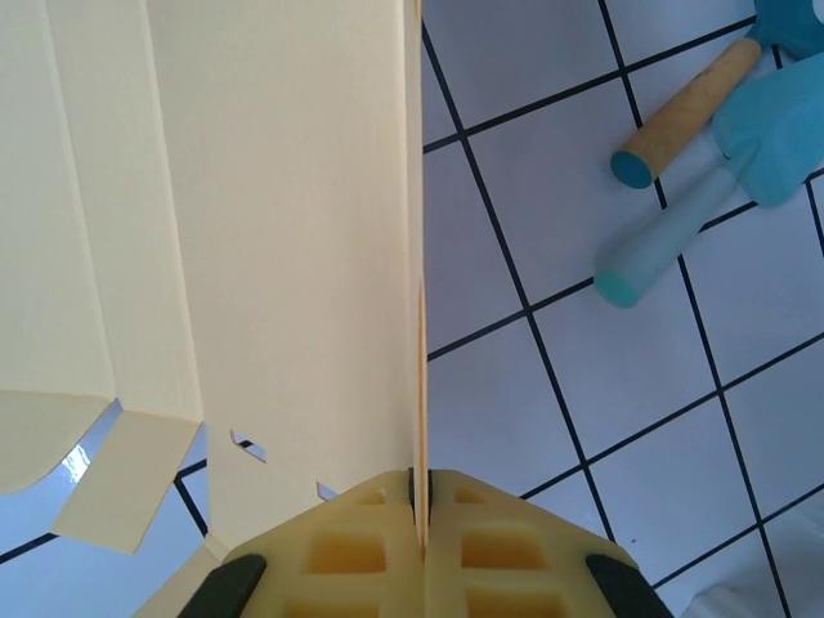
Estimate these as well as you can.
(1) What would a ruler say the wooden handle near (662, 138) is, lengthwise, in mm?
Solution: It comes to about 103 mm.
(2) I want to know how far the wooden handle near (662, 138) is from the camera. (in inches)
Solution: I'd estimate 10.3 in.
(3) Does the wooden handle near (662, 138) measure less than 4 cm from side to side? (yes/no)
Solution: Yes.
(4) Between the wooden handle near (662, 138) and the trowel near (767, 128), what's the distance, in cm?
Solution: That's roughly 8.1 cm.
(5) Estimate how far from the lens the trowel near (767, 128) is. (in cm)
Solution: Close to 28.8 cm.
